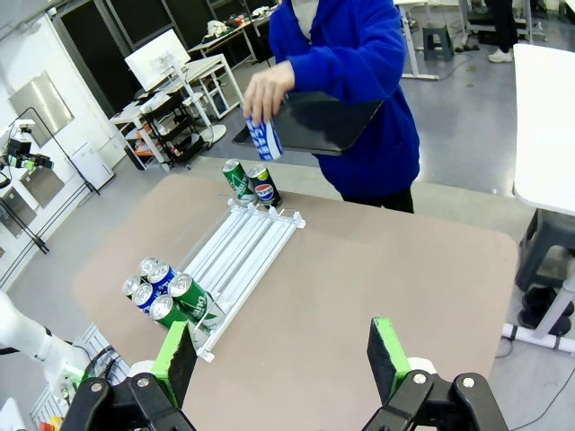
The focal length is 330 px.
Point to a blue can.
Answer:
(265, 140)

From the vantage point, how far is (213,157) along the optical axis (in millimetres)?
3213

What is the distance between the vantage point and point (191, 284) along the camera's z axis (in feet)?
1.839

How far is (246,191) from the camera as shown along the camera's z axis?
2.805 ft

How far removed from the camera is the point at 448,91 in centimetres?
266.4

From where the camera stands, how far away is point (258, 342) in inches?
23.38

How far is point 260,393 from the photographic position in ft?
1.703

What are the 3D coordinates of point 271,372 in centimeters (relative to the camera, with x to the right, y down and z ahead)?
(-3.0, 26.3, 54.2)

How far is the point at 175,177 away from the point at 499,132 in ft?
7.443

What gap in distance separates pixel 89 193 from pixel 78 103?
49.19 inches

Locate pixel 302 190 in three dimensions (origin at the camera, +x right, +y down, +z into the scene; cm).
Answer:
(10.0, -24.0, 233.8)

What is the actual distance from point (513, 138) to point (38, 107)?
5.043m

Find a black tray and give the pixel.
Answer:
(328, 124)

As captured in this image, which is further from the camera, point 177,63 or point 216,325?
point 177,63

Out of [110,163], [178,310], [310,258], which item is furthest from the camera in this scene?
[110,163]

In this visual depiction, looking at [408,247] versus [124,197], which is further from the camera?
[124,197]

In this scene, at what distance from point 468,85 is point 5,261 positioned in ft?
18.879

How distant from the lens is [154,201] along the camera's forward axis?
3.662 ft

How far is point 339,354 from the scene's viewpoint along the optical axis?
20.66 inches
